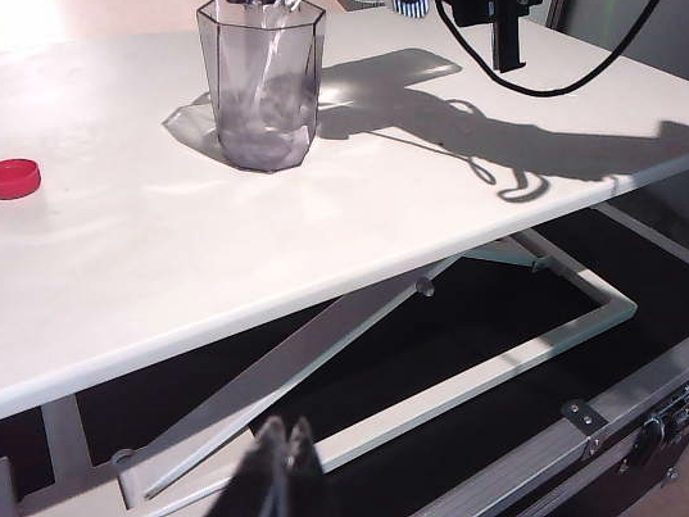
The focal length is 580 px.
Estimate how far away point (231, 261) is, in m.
0.324
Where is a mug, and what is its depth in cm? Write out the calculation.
Location: (262, 94)
Opposite edges: (208, 78), (318, 86)
Span in the image = √((318 − 208)² + (86 − 78)²) = 110 px
True span ≈ 7.2 cm
Distance from the camera = focal length × true span / span in the image = 580 × 7.2 / 110 = 38.0 cm
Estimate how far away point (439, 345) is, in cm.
60.5
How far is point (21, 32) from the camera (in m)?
2.844
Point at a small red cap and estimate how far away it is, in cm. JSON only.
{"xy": [10, 177], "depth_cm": 36.2}
